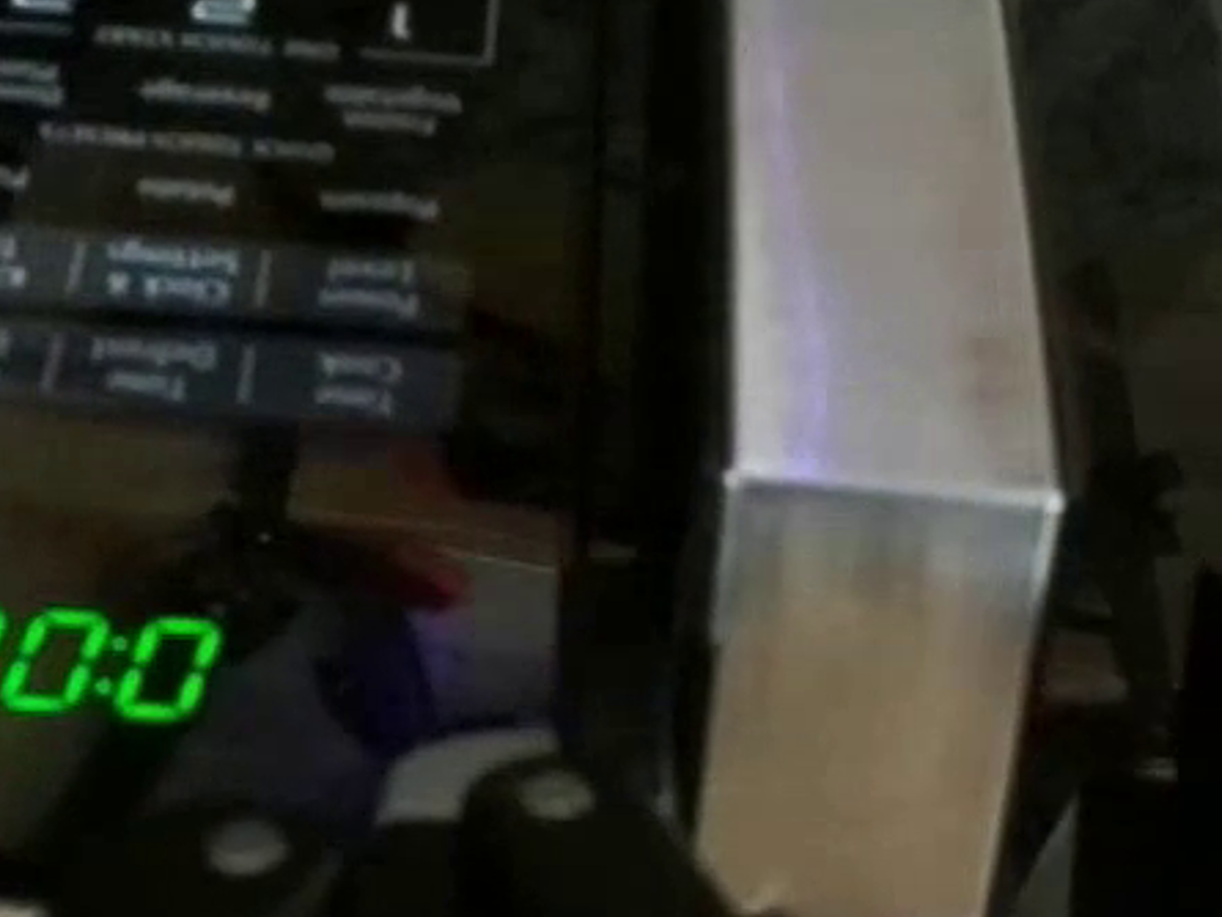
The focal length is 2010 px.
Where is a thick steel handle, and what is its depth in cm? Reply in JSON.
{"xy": [899, 459], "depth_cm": 14.1}
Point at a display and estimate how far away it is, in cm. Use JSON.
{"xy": [155, 687], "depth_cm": 17.4}
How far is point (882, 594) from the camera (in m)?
0.143
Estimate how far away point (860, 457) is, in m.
0.141
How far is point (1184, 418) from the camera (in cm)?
20.4
